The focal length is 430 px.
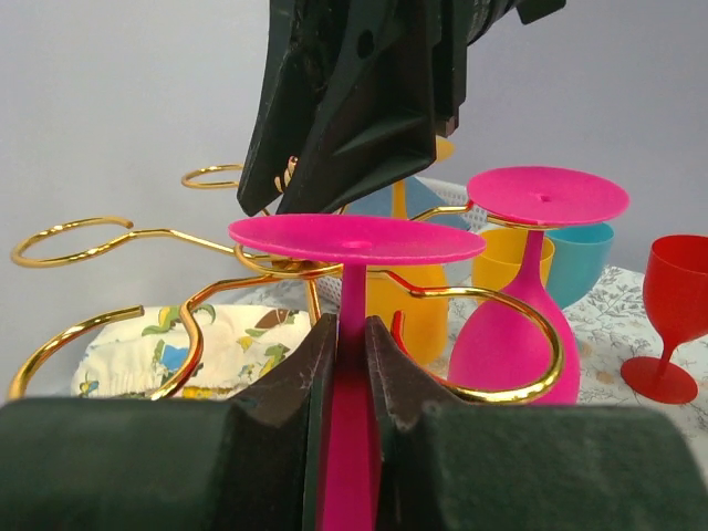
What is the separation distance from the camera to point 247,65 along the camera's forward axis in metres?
0.622

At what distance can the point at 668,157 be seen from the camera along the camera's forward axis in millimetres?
652

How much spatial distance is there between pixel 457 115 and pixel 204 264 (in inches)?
21.98

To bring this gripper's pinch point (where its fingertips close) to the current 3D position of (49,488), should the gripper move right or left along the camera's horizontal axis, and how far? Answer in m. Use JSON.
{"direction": "left", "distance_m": 0.018}

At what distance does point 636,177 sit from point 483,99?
11.64 inches

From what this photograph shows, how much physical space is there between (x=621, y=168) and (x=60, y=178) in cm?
80.8

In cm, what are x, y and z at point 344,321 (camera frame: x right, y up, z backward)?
(-0.3, -1.4, -12.4)

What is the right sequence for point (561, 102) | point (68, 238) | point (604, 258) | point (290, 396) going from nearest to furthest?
point (290, 396)
point (604, 258)
point (68, 238)
point (561, 102)

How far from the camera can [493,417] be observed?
3.3cm

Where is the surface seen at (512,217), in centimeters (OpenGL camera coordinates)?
(7.1, 2.5, -19.6)

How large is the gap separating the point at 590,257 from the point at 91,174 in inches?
22.82

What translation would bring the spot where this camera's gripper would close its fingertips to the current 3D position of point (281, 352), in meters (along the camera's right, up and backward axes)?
(-0.082, -0.073, -0.341)

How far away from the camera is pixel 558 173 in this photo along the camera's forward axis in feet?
0.758

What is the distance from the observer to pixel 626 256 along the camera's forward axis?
29.52 inches

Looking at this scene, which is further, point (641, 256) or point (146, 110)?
point (641, 256)

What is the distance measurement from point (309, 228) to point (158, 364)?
43.0cm

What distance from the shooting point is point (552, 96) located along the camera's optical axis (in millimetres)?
721

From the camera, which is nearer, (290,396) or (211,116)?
(290,396)

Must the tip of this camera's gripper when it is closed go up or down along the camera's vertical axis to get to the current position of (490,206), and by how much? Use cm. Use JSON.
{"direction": "up", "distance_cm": 5.0}

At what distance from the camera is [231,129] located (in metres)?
0.636

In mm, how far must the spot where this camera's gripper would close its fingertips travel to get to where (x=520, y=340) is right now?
137

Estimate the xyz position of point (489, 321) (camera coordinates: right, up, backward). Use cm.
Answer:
(8.1, -3.0, -26.1)

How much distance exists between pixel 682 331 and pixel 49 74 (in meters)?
0.710

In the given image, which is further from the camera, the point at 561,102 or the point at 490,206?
the point at 561,102

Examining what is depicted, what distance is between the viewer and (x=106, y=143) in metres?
0.514

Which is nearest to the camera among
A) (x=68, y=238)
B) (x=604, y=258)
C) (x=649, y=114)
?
(x=604, y=258)

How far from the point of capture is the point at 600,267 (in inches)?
18.44
